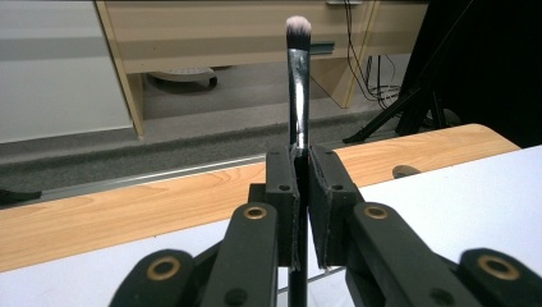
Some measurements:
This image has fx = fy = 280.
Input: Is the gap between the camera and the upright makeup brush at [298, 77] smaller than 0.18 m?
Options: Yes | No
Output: Yes
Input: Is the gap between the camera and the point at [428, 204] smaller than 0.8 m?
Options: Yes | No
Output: Yes
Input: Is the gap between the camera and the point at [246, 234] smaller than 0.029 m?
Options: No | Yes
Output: No
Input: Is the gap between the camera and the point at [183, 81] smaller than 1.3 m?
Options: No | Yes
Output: No
